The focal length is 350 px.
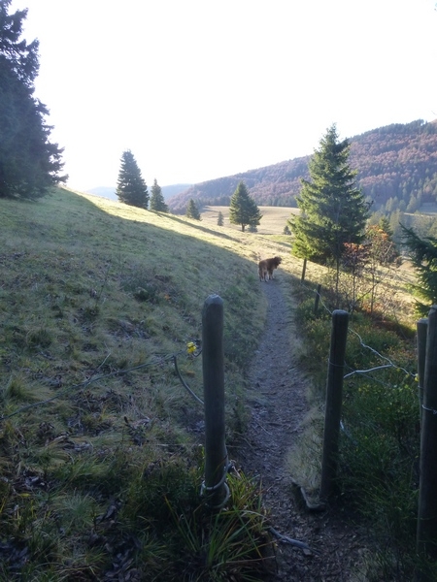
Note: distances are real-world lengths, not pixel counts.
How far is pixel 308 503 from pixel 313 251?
19.2 metres

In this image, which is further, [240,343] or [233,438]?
[240,343]

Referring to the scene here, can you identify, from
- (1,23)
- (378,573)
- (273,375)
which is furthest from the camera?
(1,23)

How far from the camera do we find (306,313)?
459 inches

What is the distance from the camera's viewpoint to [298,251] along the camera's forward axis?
23312 millimetres

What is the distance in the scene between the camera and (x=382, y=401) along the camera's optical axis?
3.71 m

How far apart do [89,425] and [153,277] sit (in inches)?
301

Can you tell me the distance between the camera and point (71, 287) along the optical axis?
27.2ft

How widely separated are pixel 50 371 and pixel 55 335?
1065 millimetres

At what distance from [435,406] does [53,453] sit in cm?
339

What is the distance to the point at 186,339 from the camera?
823 centimetres

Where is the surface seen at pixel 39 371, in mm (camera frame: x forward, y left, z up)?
(5020, 2555, -1142)

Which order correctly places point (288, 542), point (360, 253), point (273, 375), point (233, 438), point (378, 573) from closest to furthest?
point (378, 573) → point (288, 542) → point (233, 438) → point (273, 375) → point (360, 253)

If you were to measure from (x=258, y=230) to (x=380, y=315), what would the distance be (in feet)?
218

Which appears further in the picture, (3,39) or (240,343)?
(3,39)

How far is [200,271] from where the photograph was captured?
1595 centimetres

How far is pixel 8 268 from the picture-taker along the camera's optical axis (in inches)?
327

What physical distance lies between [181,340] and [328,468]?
501 cm

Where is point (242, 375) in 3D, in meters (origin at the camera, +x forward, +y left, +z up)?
(7.48, -0.51, -1.81)

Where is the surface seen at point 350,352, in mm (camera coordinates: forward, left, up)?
(6676, -2495, -1169)

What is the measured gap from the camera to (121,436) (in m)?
4.06

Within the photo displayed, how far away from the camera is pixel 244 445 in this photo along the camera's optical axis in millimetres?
5004

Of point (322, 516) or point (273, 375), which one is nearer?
point (322, 516)
